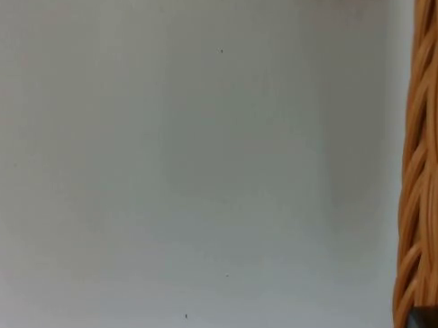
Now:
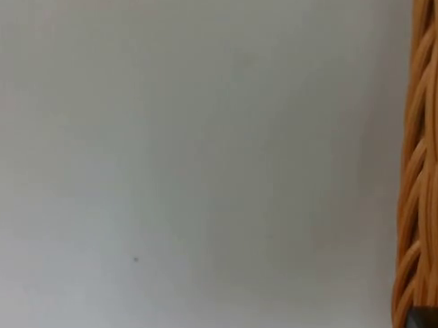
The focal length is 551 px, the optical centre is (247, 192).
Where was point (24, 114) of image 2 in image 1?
out of view
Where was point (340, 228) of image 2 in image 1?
[15, 56]
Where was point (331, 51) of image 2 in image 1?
out of view
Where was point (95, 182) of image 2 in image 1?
out of view
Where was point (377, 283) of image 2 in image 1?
[82, 103]
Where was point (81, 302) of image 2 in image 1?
out of view
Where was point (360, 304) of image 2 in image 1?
[70, 129]
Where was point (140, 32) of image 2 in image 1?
out of view
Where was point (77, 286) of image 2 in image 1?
out of view
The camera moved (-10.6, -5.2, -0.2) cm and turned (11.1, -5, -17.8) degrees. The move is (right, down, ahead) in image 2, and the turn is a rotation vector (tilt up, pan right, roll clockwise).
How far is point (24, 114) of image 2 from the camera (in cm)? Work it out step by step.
In image 1: out of view, so can't triangulate
Depth ≈ 21.4 cm
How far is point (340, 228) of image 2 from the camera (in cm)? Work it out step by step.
In image 1: (15, 56)
Lens distortion: small
With the camera's turn undone = (15, 56) rotated by (-11.1, 5, 17.8) degrees = (109, 114)
Parallax in x = 109 - 340 = -231 px
Pixels from centre = 109 - 247 = -138 px
Depth = (focal length * move right - pixels from centre * move ahead) / parallax = (551 * (-10.6) - (-138) * (-0.2)) / (-231) = (-5840.6 - 27.6) / (-231) = -5868.2 / (-231) = 25.4 cm
